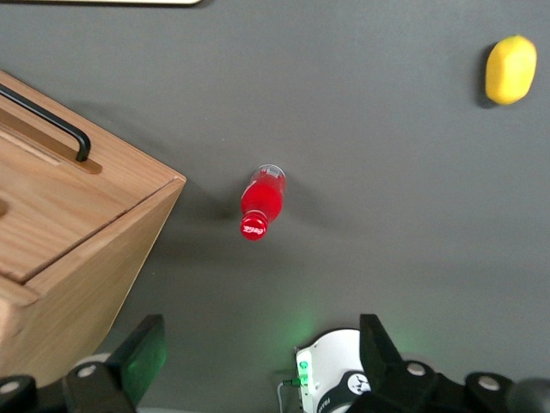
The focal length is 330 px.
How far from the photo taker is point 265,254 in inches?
22.22

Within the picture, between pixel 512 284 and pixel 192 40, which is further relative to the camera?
pixel 512 284

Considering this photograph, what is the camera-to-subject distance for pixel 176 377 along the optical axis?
2.200ft

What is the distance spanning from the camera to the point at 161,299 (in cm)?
60.6

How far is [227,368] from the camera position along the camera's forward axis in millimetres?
657

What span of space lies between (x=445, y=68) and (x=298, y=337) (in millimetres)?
508

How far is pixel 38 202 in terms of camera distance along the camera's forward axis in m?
0.288

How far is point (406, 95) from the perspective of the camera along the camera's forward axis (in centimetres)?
46.6

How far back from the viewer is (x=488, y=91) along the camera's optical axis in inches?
17.34

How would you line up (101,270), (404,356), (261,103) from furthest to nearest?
(404,356) > (261,103) > (101,270)

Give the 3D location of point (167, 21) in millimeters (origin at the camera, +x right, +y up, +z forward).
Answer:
(-152, 251, 446)

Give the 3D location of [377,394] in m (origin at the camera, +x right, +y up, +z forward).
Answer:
(0.024, -0.045, 0.079)

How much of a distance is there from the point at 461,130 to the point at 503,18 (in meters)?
0.146

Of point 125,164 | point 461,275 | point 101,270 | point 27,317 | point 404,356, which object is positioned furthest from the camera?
point 404,356

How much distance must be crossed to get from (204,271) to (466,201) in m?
0.447

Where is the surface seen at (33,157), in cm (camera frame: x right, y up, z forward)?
(-25.5, 5.1, 34.1)

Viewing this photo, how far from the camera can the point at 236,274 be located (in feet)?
1.903

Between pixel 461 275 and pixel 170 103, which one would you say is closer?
pixel 170 103

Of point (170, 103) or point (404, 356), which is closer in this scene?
point (170, 103)

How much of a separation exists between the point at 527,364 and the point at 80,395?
31.30 inches

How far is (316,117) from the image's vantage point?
0.482m

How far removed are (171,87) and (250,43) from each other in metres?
0.129

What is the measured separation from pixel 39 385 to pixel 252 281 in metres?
0.317
